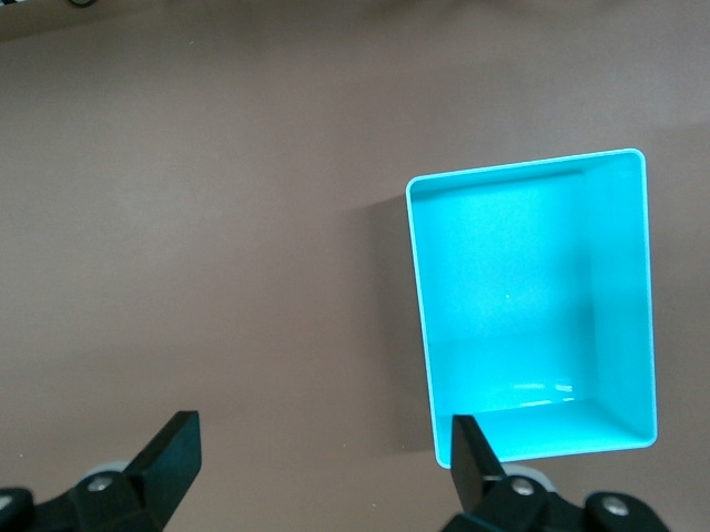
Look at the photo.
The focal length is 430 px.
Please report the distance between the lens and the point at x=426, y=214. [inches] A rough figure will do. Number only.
21
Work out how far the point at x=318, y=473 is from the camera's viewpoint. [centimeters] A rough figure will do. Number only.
59
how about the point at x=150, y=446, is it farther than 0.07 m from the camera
yes
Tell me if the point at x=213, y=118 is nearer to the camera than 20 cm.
no
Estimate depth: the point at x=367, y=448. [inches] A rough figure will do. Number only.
23
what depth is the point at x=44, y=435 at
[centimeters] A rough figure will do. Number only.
59
